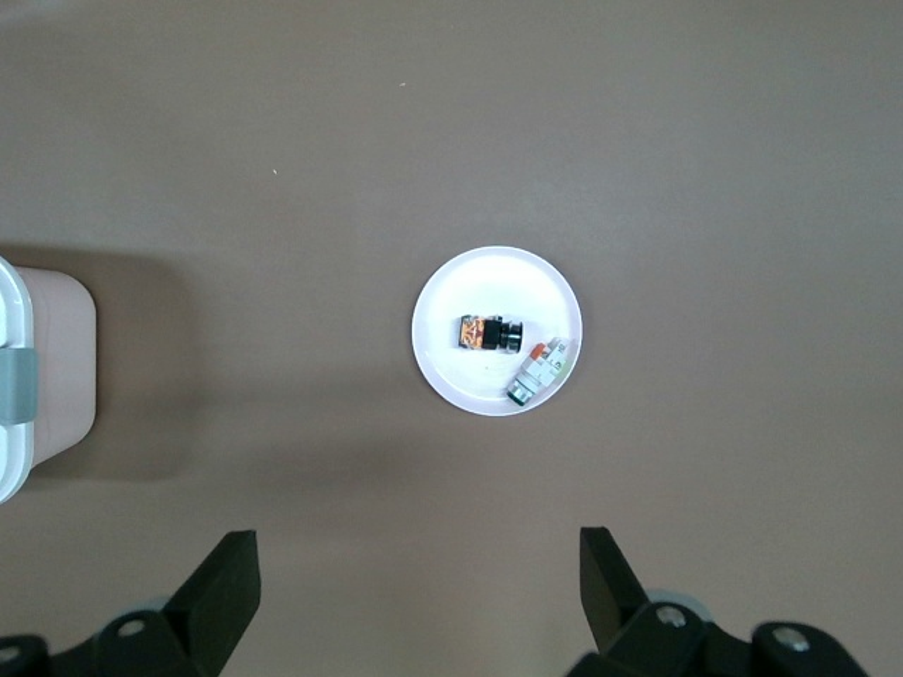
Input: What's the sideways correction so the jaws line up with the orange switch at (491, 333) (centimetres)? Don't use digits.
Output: Right five centimetres.
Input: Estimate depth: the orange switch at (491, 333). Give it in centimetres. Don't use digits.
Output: Fifty-eight centimetres.
